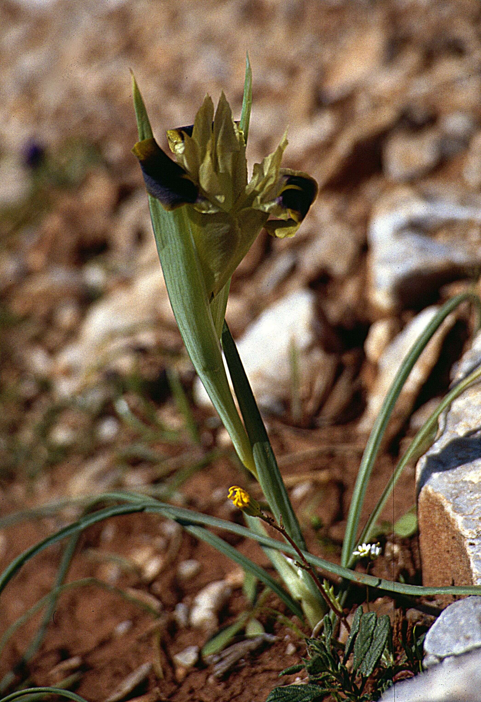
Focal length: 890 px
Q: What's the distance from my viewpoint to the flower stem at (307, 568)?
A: ~26.1 centimeters.
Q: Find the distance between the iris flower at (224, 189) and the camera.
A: ~24.9 centimeters.
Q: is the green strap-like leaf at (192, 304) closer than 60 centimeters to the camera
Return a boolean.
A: True
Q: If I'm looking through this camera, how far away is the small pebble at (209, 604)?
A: ~33.6 centimeters.
